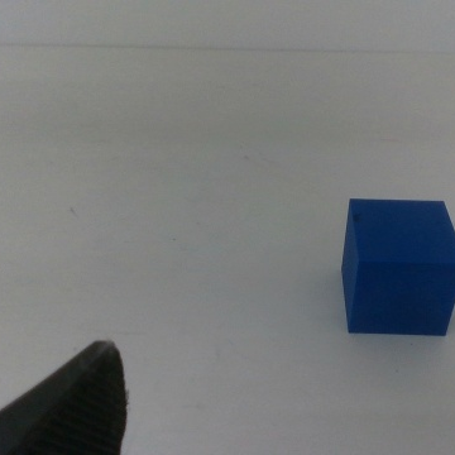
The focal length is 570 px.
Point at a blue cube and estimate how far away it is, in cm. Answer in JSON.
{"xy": [400, 264], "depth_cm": 27.2}
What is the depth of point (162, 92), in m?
0.523
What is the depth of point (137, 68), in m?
0.561
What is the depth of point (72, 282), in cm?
33.1
